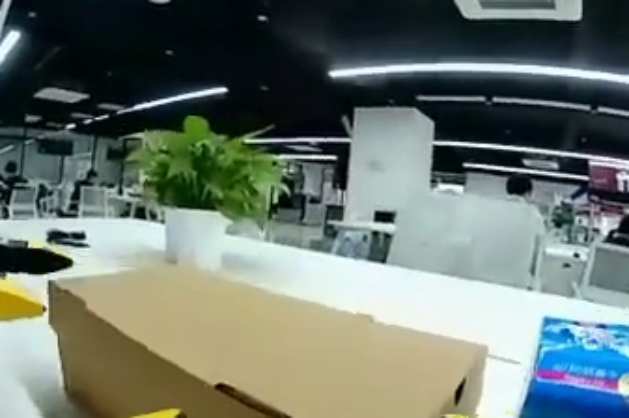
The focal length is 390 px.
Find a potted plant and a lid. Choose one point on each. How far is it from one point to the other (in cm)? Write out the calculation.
Potted plant: at (206, 178), depth ≈ 81.4 cm
Lid: at (361, 383), depth ≈ 16.8 cm
Difference in the image plane ≈ 29.8 cm
Depth difference = 81.4 - 16.8 = 64.6 cm
Straight-line distance = √(difference in the image plane² + depth difference²) = √(29.8² + 64.6²) = 71.1 cm
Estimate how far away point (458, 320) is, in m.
0.631
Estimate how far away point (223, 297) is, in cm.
28.8
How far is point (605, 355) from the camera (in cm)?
12.2
